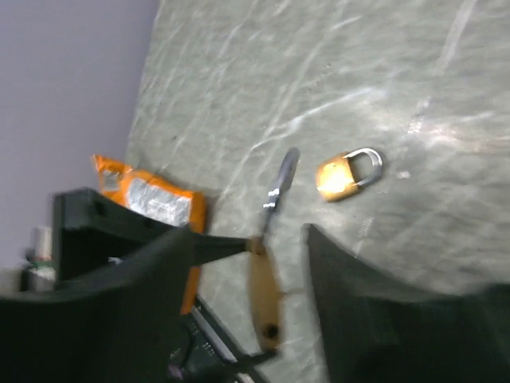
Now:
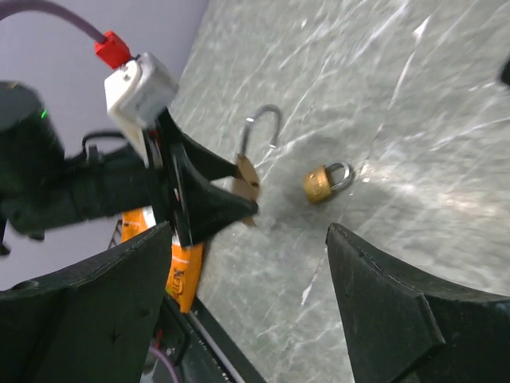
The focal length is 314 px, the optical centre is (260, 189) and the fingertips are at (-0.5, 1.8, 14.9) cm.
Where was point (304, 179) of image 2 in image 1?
[318, 170]
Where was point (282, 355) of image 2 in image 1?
[301, 373]
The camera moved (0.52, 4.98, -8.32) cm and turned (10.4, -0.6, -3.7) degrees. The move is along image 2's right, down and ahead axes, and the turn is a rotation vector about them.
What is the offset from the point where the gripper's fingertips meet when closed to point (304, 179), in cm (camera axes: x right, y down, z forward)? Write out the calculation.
Same point in image 1: (318, 170)
Lens distortion: small
Without the rotation = (318, 170) rotated by (-10.4, 0.6, 3.7) degrees = (321, 231)
Parallax in y = 231 - 179 = 52 px
Pixels from centre = 231 - 189 = 42 px
Depth = (focal length · move down - pixels from centre · move ahead) / parallax = (314 · 4.98 - 42 · (-8.32)) / 52 = (1563.72 - (-349.44)) / 52 = 1913.16 / 52 = 36.8 cm
Right of the camera = (x - centre x) · depth / focal length = (304 - 260) · 36.8 / 314 = 5.2 cm
Down from the camera = (y - centre y) · depth / focal length = (179 - 189) · 36.8 / 314 = -1.2 cm
From the fingertips = (right, down, depth) - fingertips = (5.2, -1.2, 36.8) - (-0.5, 1.8, 14.9) = (5.7, -3.0, 21.9) cm
Between the fingers? no
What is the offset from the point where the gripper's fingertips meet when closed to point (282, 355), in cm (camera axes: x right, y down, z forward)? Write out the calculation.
Same point in image 1: (301, 373)
Lens distortion: small
Without the rotation = (301, 373) rotated by (-10.4, 0.6, 3.7) degrees = (295, 463)
Parallax in y = 463 - 355 = 108 px
Pixels from centre = 463 - 189 = 274 px
Depth = (focal length · move down - pixels from centre · move ahead) / parallax = (314 · 4.98 - 274 · (-8.32)) / 108 = (1563.72 - (-2279.68)) / 108 = 3843.4 / 108 = 35.6 cm
Right of the camera = (x - centre x) · depth / focal length = (282 - 260) · 35.6 / 314 = 2.5 cm
Down from the camera = (y - centre y) · depth / focal length = (355 - 189) · 35.6 / 314 = 18.8 cm
From the fingertips = (right, down, depth) - fingertips = (2.5, 18.8, 35.6) - (-0.5, 1.8, 14.9) = (3.0, 17.0, 20.7) cm
Between the fingers? no
